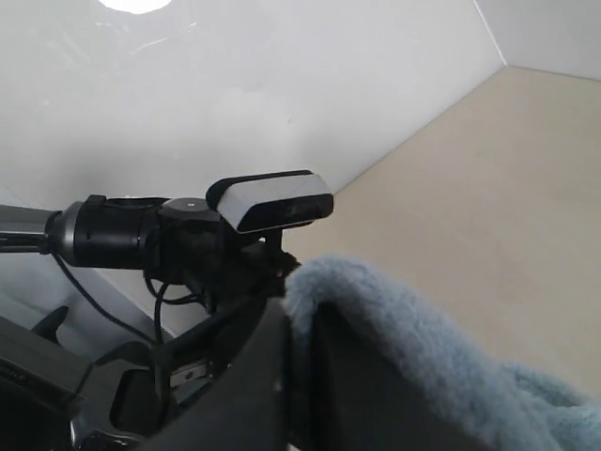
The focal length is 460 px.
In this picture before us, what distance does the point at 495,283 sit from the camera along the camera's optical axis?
53.2 centimetres

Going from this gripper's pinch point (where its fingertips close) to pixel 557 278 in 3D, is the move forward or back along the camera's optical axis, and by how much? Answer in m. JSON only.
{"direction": "forward", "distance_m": 0.369}

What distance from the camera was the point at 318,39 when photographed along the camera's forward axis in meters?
0.775

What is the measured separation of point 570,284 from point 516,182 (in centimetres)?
19.8

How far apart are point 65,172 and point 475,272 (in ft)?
2.132

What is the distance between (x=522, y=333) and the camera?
46.7cm

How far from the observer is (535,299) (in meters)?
0.486

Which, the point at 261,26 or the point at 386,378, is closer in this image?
the point at 386,378

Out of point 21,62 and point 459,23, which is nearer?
point 21,62

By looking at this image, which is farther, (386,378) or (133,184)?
(133,184)

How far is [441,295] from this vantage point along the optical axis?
0.566m

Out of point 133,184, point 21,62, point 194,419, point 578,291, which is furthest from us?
point 133,184

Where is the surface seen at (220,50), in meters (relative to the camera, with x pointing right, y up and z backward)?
(-0.125, 0.250, -0.744)

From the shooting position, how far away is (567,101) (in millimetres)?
704

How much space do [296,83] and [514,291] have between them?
1.587ft

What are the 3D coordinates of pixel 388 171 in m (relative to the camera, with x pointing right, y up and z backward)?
(0.168, 0.066, -0.869)

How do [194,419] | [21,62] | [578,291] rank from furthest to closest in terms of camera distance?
1. [21,62]
2. [578,291]
3. [194,419]

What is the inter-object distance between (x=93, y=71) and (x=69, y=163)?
159 mm

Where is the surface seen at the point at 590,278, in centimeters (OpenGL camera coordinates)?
(29.1, -7.2, -46.7)

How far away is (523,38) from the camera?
77.7 cm

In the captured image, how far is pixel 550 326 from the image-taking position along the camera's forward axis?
45.4cm

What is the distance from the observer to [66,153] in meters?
0.758

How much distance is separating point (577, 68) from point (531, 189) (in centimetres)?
25.0

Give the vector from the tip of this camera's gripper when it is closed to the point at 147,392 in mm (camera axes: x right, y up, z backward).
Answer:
(-159, -165, -375)

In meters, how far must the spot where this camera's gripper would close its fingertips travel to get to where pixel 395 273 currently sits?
0.544

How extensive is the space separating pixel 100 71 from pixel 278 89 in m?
0.281

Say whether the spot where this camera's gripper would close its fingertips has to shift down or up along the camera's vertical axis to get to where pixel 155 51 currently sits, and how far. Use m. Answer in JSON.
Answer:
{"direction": "up", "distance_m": 0.272}
